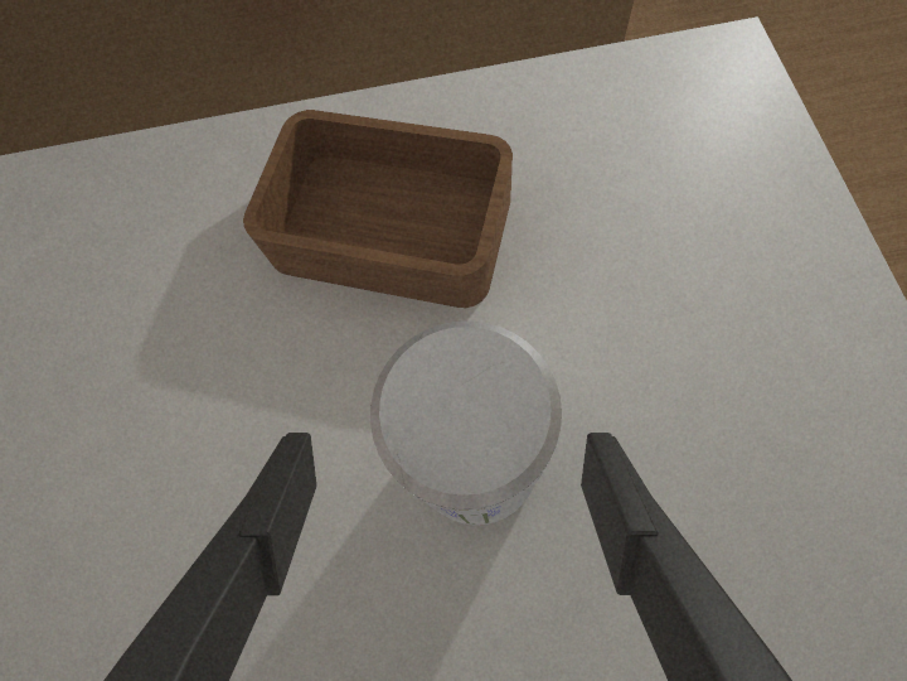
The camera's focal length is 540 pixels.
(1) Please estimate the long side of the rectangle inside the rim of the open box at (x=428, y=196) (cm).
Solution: 13.1 centimeters
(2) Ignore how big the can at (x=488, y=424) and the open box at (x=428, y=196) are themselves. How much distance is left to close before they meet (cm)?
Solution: 5.9 centimeters
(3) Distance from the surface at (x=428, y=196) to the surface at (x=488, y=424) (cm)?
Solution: 21.3 centimeters
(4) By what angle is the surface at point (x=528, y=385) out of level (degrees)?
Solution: 0 degrees
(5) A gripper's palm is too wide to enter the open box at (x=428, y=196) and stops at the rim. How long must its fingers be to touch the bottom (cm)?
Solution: 3.5 centimeters
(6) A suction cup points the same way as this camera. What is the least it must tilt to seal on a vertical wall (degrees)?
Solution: 68 degrees
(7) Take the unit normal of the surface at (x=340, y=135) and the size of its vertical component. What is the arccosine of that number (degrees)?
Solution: 90 degrees
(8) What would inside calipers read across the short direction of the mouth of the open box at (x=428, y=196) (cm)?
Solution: 8.2 centimeters
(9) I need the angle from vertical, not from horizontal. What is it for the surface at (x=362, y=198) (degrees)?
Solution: 90 degrees
